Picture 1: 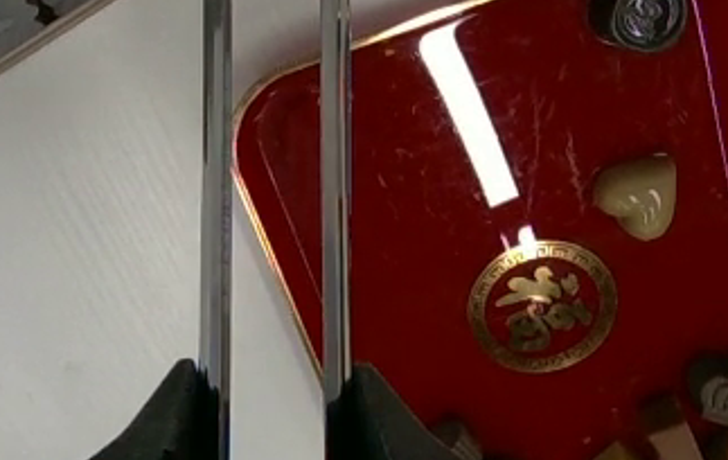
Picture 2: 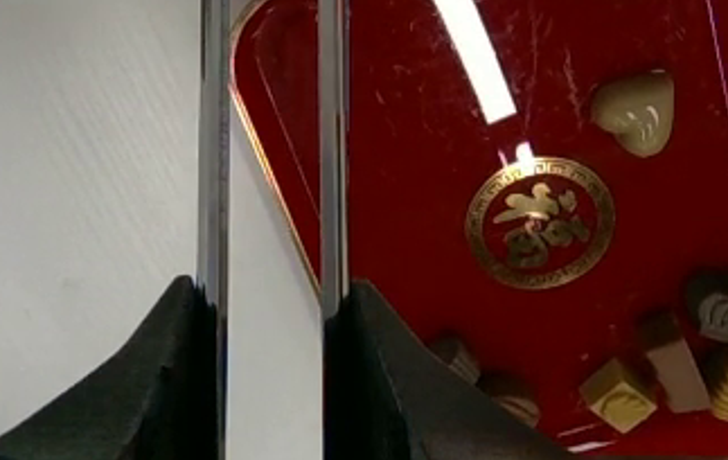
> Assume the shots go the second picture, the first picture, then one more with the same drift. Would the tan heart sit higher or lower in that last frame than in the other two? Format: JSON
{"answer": "lower"}
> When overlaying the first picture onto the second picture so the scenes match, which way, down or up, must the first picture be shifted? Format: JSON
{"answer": "up"}
